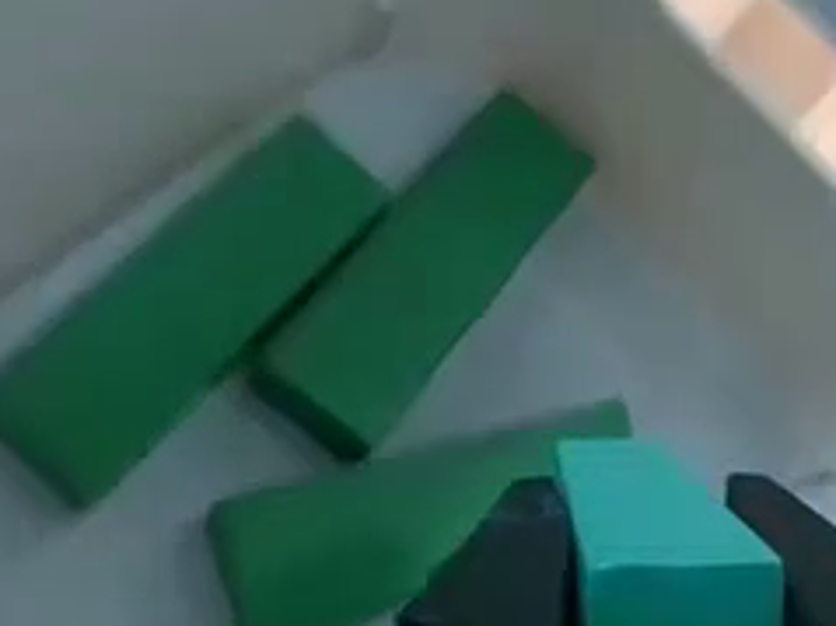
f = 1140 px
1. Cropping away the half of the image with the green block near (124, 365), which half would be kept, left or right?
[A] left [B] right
B
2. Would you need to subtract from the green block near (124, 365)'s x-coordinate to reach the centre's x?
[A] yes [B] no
B
